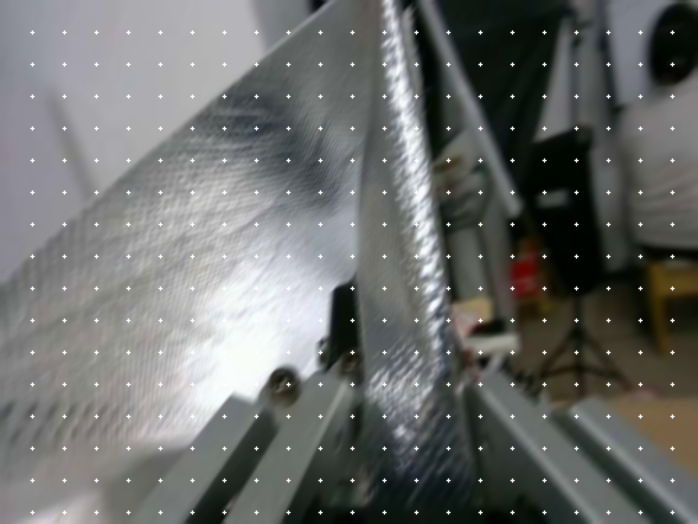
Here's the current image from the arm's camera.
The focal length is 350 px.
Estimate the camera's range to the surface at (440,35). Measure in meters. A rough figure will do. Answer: 0.92 meters, roughly.
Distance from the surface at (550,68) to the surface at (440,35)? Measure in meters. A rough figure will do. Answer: I get 0.39 meters.
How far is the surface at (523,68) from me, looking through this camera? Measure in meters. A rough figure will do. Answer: It's 1.06 meters away.
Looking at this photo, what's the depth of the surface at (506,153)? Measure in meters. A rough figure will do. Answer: Depth: 1.09 meters.
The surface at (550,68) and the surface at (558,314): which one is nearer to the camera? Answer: The closer one is the surface at (550,68).
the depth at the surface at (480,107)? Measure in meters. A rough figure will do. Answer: About 1.08 meters.
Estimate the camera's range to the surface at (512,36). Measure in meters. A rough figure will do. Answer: I'd estimate 1.05 meters.
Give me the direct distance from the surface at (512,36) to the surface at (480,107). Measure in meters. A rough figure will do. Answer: 0.18 meters
